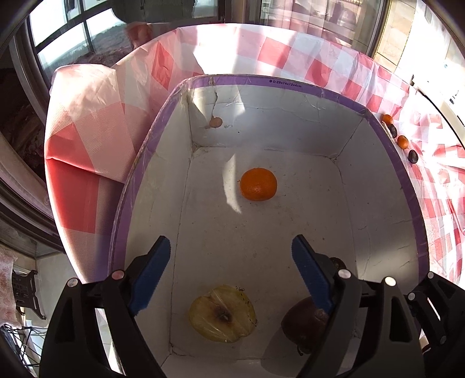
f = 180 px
The real-world width of the larger orange @ (259, 184) is close to 0.045 m.
